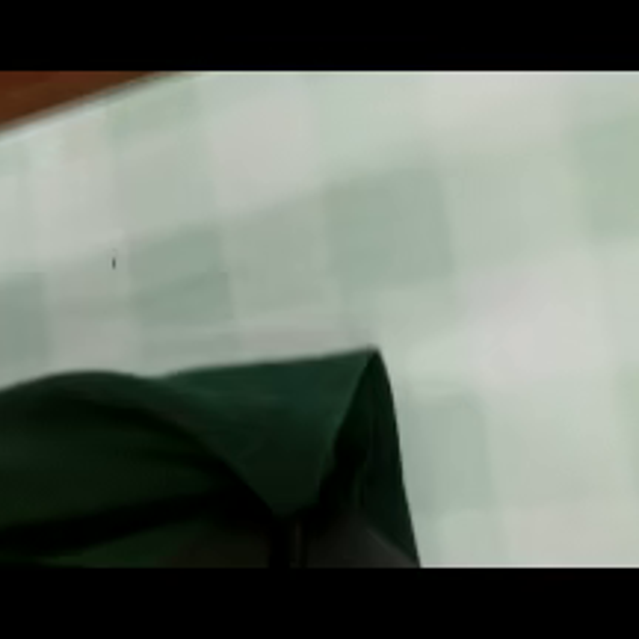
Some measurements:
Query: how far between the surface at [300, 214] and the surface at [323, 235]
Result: 1.2 cm
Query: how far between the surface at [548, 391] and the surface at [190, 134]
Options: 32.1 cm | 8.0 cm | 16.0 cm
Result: 16.0 cm
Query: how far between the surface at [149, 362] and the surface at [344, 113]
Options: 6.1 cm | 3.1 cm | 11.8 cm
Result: 11.8 cm
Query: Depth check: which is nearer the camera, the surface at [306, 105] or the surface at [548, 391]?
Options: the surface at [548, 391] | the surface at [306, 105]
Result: the surface at [548, 391]
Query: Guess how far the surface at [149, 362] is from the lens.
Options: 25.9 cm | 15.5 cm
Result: 25.9 cm
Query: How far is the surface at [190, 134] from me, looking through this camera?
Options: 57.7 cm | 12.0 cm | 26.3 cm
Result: 26.3 cm
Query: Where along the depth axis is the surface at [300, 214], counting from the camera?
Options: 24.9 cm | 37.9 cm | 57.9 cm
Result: 24.9 cm
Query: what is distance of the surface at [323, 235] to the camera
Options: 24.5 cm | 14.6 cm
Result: 24.5 cm
